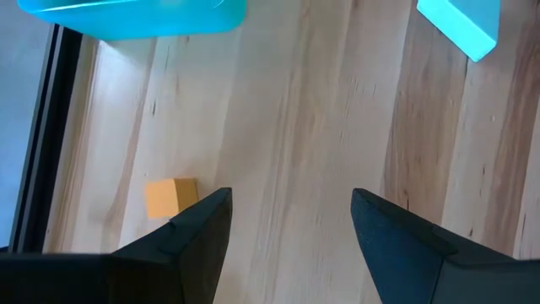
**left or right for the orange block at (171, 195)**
Left.

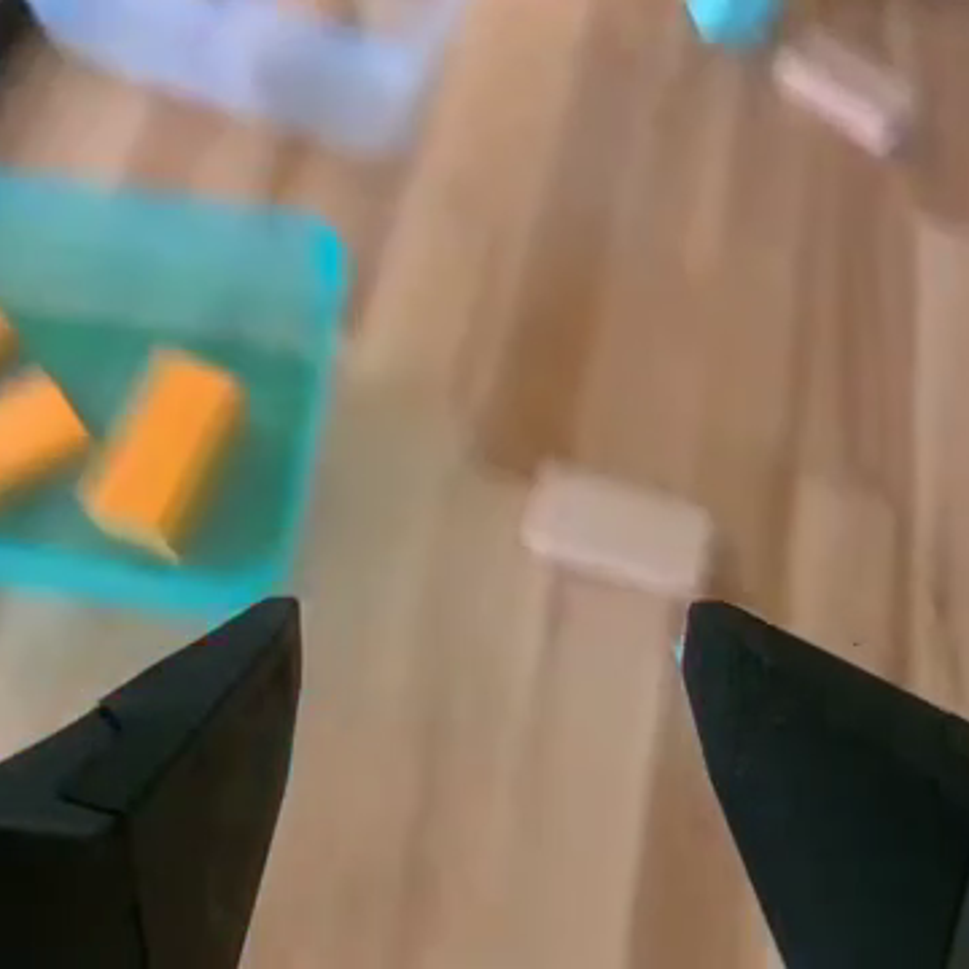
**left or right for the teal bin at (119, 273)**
Left.

